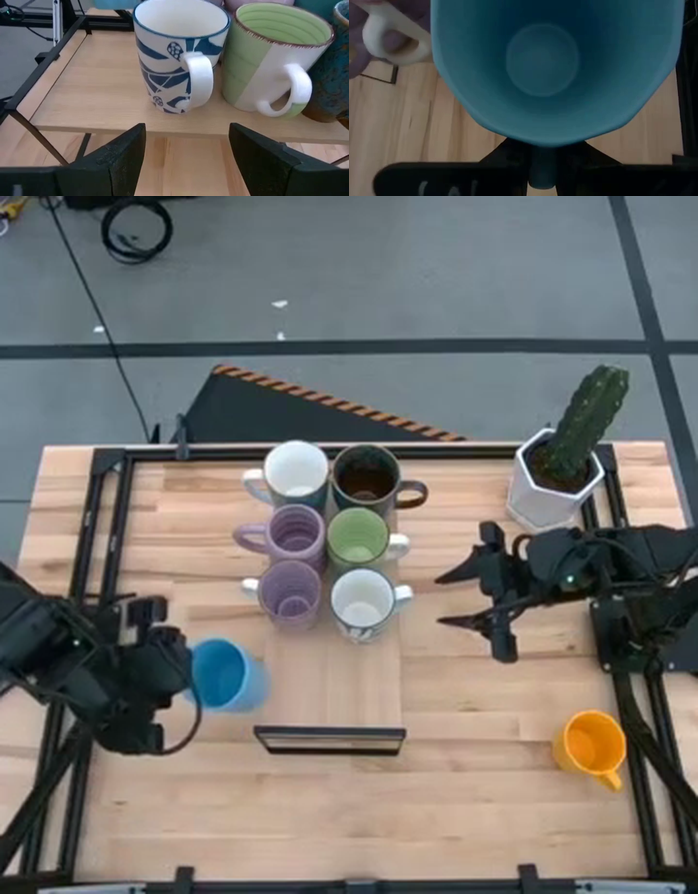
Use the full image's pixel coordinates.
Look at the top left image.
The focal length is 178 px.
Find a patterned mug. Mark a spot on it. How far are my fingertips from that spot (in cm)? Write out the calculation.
Where the fingertips would meet: at (190, 128), depth ≈ 10.9 cm
Patterned mug: at (174, 60), depth ≈ 14.4 cm
Forward = object depth - fingertip depth = 14.4 - 10.9 = 3.5 cm
Right of the fingertips ≈ -0.9 cm
Down from the fingertips ≈ -5.0 cm
Distance = √(forward² + right² + down²) = √(3.5² + (-0.9)² + (-5.0)²) = 6.2 cm
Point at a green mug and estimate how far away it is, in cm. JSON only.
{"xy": [278, 60], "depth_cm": 14.8}
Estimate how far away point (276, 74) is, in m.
0.158
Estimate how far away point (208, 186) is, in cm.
29.9
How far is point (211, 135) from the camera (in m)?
0.207
